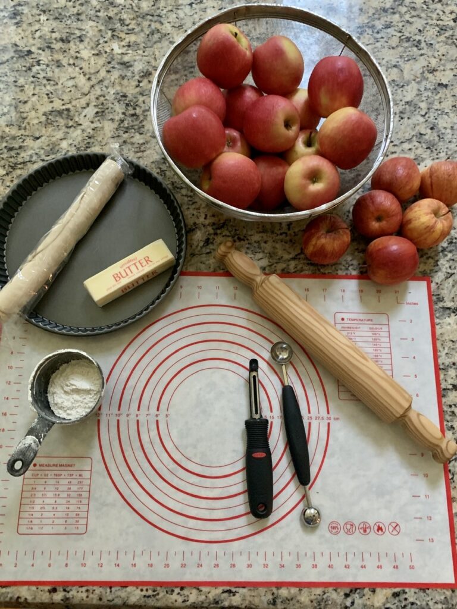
Estimate the distance from the camera to the apple at (225, 55). Report lengths in cm. Answer: around 79.6 centimetres
Before I go further, how long is the stick of butter? Report lengths in cm. Answer: around 11.7 centimetres
Does the metal mesh strainer fit in 50 centimetres of space side to side? Answer yes or no. Answer: yes
What's the real length of the metal measuring cup, longest dimension? Report lengths in cm. Answer: around 16.6 centimetres
What length does the melon baller scoop at (296, 432) have? Report lengths in cm. Answer: around 23.1 centimetres
What would you say the width of the melon baller scoop at (296, 432) is? Report lengths in cm. Answer: around 2.3 centimetres
